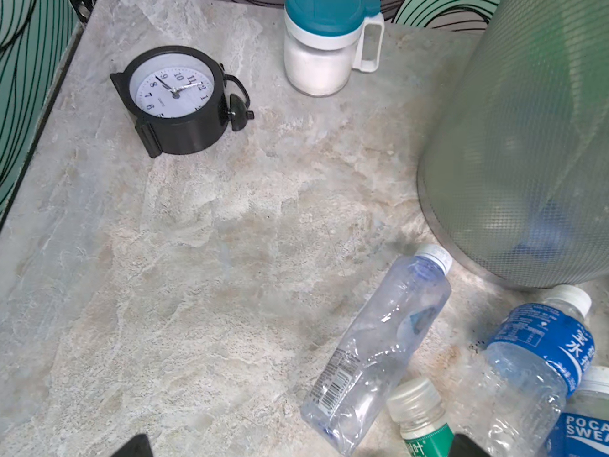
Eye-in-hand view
Which direction, right or left, in the image should the black alarm clock be carried to place it onto the teal lid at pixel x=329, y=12?
a: right
b: left
a
One person says the white jar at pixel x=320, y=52 is left of the black alarm clock in the camera view; another says right. Which word did the mistaken person use: right or left?
a: left
b: right
a
